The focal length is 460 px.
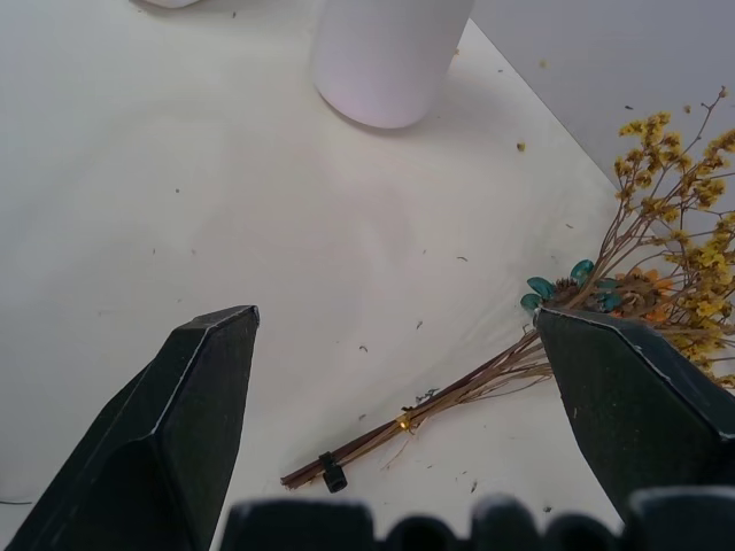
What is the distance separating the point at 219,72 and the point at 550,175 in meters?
0.234

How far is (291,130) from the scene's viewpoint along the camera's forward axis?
0.265 meters

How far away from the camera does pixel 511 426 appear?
22.3 cm

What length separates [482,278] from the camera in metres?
0.263

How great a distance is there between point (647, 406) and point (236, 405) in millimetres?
71

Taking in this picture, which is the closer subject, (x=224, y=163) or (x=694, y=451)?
(x=694, y=451)

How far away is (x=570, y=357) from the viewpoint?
0.297 feet

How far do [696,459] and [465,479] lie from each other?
16.0 cm

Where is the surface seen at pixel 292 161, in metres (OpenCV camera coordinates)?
(-0.039, -0.064, 0.255)

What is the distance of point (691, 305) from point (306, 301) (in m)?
0.210

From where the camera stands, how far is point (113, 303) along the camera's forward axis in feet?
0.618

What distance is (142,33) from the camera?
0.258 m

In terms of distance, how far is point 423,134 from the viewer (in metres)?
0.303

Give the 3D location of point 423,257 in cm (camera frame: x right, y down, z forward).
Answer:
(3.4, -0.9, 25.5)

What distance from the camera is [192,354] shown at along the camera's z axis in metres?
0.071

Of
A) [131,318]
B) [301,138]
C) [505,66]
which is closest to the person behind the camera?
[131,318]

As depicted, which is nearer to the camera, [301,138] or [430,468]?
[430,468]

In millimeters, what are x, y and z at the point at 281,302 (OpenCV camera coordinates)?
(-38, 13, 215)

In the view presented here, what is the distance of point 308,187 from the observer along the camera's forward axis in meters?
0.251

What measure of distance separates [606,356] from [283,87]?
254mm

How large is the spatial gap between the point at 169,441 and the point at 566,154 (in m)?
0.358

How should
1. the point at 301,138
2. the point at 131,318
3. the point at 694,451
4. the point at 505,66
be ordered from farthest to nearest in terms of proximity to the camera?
the point at 505,66, the point at 301,138, the point at 131,318, the point at 694,451
